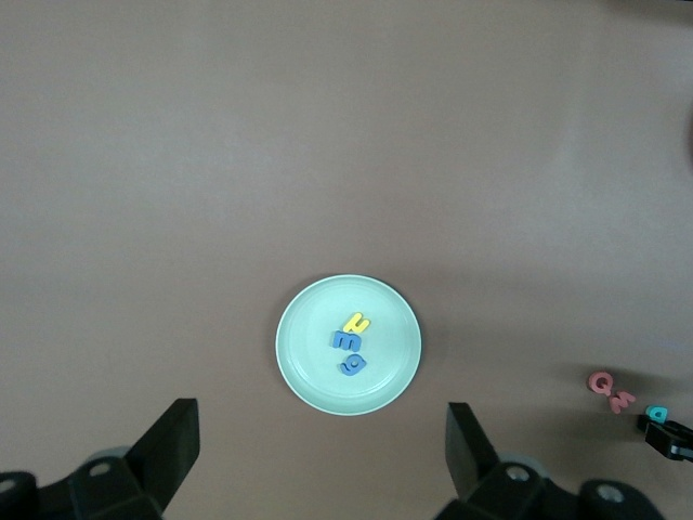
Query: Estimate the distance from the camera to point column 149, row 473.
Result: Measured from the camera, point column 149, row 473 is 11.5 centimeters away.
Query: The green plate at column 298, row 368 closer than 30 centimeters to the lens?
Result: no
Query: I'm wondering how far the green plate at column 298, row 368 is from point column 77, row 61.
Result: The distance of point column 77, row 61 from the green plate at column 298, row 368 is about 50.6 centimeters.
Query: In the actual world, point column 149, row 473 is how far from point column 41, row 220?
Result: The direct distance between point column 149, row 473 and point column 41, row 220 works out to 59.6 centimeters.
Query: Quick one: depth of point column 77, row 61?
Result: Relative to the camera, point column 77, row 61 sits at a depth of 54.8 centimeters.
